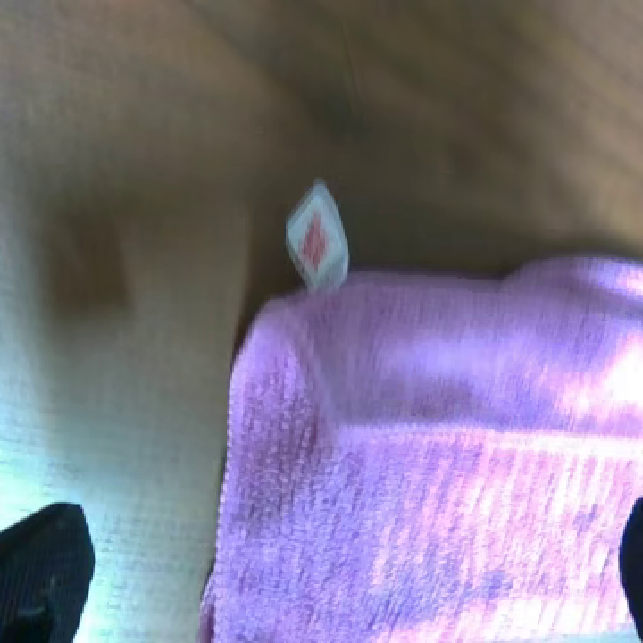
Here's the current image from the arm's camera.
<question>depth of the purple cloth @ [467, 411]
Round it.</question>
<answer>6 inches</answer>
<question>What is the length of the small white tag @ [315, 233] at its widest or tallest, whichever is longer? Round it.</question>
<answer>1 inch</answer>
<question>Range to the small white tag @ [315, 233]? Round it.</question>
<answer>6 inches</answer>
